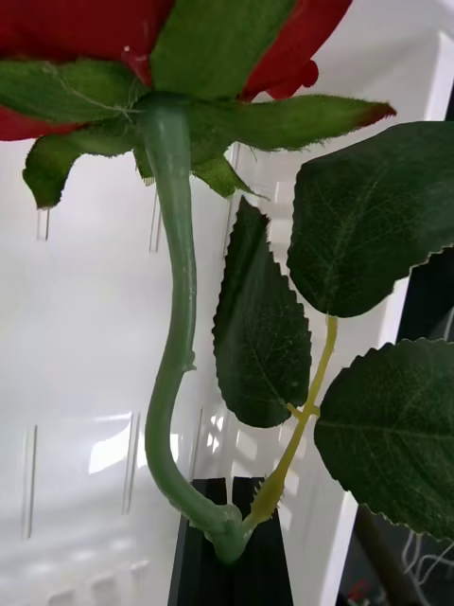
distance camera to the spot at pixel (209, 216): 23.2 cm
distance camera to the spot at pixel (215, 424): 26.6 cm
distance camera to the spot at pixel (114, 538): 24.4 cm
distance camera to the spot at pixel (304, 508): 22.6 cm
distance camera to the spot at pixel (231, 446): 27.1 cm
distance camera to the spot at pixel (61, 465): 21.7 cm
